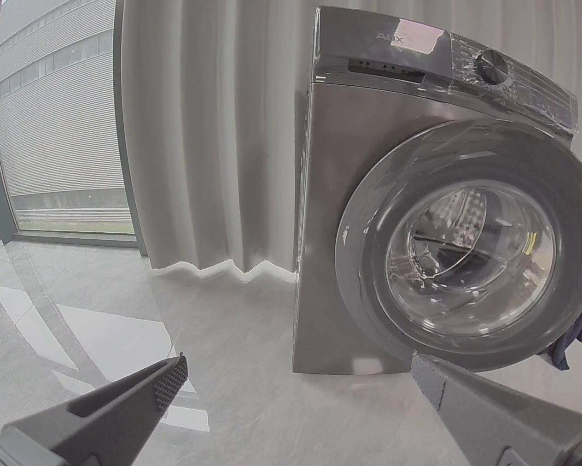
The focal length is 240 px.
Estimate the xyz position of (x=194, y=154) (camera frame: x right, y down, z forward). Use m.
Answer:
(-0.372, -0.303, 0.867)

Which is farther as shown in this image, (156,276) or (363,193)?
(156,276)

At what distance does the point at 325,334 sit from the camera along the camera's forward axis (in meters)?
0.549

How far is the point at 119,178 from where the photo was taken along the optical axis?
1.101 metres

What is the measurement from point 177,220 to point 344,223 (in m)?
0.867

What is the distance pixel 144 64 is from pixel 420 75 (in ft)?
3.071

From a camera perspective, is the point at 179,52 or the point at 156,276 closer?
the point at 179,52

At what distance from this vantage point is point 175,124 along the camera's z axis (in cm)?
81.4

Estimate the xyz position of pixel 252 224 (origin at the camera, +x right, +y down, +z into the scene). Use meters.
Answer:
(-0.160, -0.034, 0.981)

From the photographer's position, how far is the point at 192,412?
0.513 meters

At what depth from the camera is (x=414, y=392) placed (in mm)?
576

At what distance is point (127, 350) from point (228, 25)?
3.824ft

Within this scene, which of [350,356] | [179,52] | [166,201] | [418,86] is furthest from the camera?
[166,201]

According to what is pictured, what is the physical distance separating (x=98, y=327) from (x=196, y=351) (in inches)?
16.89

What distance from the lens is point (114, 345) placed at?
26.10 inches

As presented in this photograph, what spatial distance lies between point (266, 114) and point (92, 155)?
996mm

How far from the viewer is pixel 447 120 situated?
329 mm

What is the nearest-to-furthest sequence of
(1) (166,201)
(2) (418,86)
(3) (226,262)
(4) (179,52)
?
1. (2) (418,86)
2. (4) (179,52)
3. (1) (166,201)
4. (3) (226,262)

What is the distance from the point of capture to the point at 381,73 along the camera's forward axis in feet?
1.011

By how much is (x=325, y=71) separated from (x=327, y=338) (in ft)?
1.812

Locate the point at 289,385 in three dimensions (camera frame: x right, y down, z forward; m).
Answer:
(-0.004, 0.436, 0.614)

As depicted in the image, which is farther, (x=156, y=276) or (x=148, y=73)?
(x=156, y=276)

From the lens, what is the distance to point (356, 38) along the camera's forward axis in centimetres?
28.3
